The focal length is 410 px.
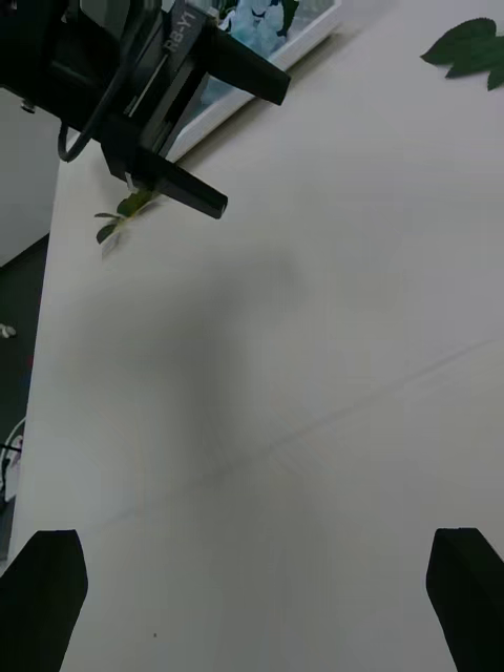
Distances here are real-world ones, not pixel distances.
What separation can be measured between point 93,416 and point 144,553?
0.149 m

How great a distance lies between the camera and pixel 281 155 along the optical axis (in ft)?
1.557

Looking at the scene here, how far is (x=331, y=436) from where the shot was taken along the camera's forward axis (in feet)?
0.895

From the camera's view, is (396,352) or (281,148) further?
(281,148)

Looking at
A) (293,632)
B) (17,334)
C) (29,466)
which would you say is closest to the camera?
(293,632)

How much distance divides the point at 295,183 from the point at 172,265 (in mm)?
160

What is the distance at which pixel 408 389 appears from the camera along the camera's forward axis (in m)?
0.265

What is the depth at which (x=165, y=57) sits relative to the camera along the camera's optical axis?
23.6 centimetres

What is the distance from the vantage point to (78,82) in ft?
0.773

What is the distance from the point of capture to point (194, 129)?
0.552 meters

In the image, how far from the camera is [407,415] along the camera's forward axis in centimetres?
25.6

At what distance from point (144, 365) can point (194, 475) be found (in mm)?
132

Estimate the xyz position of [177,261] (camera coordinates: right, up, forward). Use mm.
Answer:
(-77, 85, 463)

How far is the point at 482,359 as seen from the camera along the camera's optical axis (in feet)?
0.828

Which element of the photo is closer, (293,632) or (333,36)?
(293,632)

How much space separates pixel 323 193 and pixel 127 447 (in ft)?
0.986

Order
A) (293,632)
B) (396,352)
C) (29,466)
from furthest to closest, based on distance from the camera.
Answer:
(29,466)
(396,352)
(293,632)

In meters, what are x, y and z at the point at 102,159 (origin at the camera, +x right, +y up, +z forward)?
(-0.265, 0.328, 0.754)

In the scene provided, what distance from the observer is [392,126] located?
1.342 ft

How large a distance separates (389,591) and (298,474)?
0.269ft

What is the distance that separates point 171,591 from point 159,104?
0.304m

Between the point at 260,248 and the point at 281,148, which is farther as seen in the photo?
the point at 281,148

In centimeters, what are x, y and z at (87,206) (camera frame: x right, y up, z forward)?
(-26.0, 21.5, 67.2)
